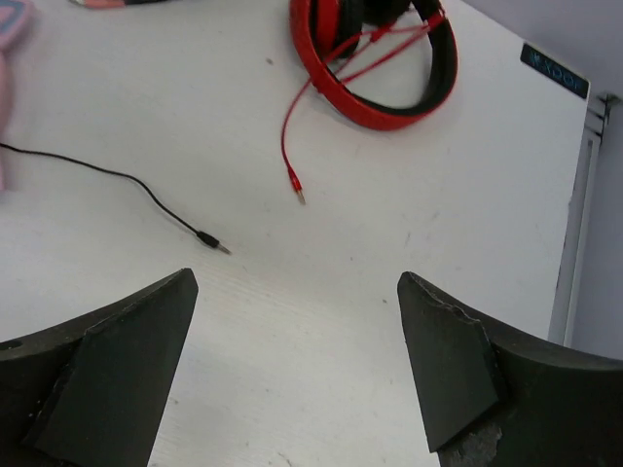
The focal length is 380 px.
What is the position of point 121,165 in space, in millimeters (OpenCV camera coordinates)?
(-163, -63, 325)

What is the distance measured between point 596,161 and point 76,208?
0.606 meters

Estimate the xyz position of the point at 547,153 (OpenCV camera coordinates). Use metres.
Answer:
(0.287, -0.105, 0.459)

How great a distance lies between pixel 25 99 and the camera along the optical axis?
1.034 ft

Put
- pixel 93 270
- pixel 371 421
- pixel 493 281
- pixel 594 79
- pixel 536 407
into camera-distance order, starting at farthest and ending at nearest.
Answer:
pixel 594 79, pixel 493 281, pixel 371 421, pixel 93 270, pixel 536 407

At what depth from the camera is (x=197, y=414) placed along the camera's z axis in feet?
0.985

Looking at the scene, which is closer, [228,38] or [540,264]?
[228,38]

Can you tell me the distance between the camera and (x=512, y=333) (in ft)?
0.298

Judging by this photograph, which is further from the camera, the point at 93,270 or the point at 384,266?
the point at 384,266

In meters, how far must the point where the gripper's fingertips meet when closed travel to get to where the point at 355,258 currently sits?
0.219

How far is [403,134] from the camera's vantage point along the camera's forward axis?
0.408 metres

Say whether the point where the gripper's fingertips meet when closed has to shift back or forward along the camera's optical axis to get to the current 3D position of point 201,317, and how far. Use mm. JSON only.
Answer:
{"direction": "forward", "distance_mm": 167}

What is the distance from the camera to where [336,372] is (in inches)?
13.23

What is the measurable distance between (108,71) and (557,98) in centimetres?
51.9

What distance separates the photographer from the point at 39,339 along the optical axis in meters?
0.082

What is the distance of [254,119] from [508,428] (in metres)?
0.345

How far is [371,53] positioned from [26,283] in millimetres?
390

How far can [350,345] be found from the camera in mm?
345

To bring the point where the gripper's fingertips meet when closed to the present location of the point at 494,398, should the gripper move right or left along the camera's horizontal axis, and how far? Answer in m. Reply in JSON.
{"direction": "right", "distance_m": 0.042}

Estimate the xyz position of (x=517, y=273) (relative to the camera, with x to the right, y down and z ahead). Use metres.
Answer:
(0.222, 0.037, 0.410)

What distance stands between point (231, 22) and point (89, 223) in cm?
24.0

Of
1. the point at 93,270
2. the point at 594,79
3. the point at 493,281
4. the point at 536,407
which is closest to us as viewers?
the point at 536,407

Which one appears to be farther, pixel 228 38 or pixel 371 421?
pixel 228 38

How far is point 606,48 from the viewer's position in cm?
47.0

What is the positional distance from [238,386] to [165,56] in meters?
0.306

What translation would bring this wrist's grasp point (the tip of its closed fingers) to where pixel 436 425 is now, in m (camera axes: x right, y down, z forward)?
(0.042, 0.037, -0.041)

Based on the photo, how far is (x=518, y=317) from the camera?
398 millimetres
